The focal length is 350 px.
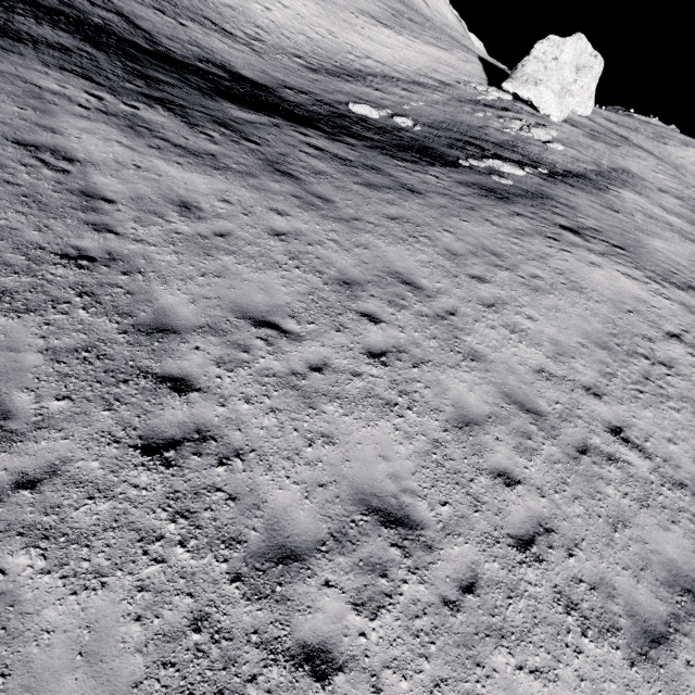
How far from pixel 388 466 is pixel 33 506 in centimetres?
464

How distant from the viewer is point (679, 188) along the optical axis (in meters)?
31.2

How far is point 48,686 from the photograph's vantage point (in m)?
3.25

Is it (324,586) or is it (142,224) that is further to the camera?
(142,224)

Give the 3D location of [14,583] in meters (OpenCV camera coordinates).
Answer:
(-3.42, 2.43, 3.57)

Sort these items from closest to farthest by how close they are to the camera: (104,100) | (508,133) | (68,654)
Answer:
1. (68,654)
2. (104,100)
3. (508,133)

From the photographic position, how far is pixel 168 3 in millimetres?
24562

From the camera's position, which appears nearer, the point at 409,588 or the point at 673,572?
the point at 409,588

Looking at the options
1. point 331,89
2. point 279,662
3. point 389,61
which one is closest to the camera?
point 279,662

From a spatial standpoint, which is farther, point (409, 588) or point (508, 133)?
point (508, 133)

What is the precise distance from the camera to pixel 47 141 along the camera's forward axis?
27.2ft

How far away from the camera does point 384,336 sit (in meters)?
7.61

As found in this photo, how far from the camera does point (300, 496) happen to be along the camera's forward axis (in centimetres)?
505

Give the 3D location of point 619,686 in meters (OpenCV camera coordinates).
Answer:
(3.81, 4.75, 4.87)

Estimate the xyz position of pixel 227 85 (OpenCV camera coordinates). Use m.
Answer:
(-5.61, -12.25, 16.23)

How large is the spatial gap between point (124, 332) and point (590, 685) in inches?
338

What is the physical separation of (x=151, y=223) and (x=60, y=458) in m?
5.31

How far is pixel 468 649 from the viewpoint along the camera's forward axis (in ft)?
15.0

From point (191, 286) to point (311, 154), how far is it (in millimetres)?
8601

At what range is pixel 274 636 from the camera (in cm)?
402

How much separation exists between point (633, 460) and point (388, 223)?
342 inches

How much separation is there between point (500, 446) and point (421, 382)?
75.3 inches

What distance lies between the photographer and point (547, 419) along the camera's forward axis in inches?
299
